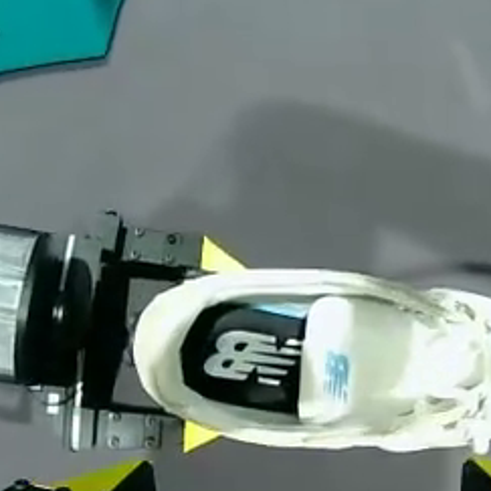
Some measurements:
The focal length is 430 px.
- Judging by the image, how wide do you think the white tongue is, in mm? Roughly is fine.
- 63 mm
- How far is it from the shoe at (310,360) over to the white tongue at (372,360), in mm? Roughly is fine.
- 32 mm
